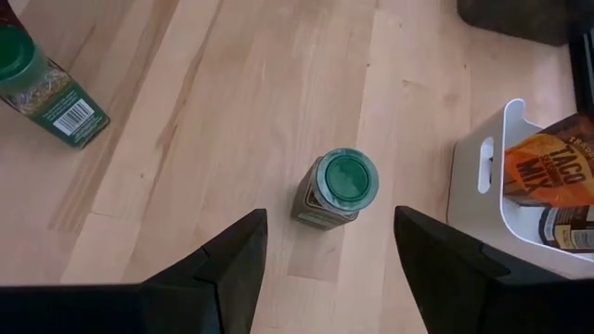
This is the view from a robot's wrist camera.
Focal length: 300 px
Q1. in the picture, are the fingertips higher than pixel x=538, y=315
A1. Yes.

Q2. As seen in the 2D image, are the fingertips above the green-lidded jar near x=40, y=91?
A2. No.

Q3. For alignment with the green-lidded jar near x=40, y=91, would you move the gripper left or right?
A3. left

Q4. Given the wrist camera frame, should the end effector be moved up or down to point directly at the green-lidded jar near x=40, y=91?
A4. up

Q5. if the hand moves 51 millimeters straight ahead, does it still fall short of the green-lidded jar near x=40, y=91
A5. Yes.

